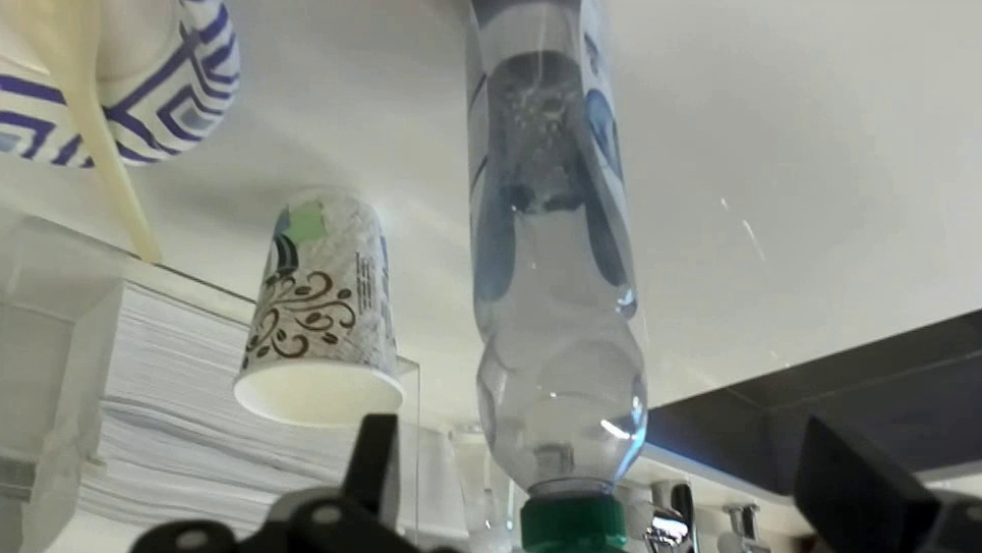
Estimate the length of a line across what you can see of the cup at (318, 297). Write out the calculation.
True size ≈ 13.0 cm
Opposite edges: (318, 189), (318, 426)
Size in the image = 426 - 189 = 237 px
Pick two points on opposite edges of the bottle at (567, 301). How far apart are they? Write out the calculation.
True size ≈ 5.2 cm
Opposite edges: (474, 308), (636, 297)
Size in the image = sqrt((636 - 474)^2 + (308 - 297)^2) = 162 px
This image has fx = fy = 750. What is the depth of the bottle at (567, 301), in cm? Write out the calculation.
Depth = focal length * true size / size in the image = 750 * 5.2 / 162 = 24.1 cm
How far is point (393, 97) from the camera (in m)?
0.352
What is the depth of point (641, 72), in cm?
33.9
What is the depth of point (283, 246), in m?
0.398
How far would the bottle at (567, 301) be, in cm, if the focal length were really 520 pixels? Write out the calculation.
Depth = focal length * true size / size in the image = 520 * 5.2 / 162 = 16.7 cm
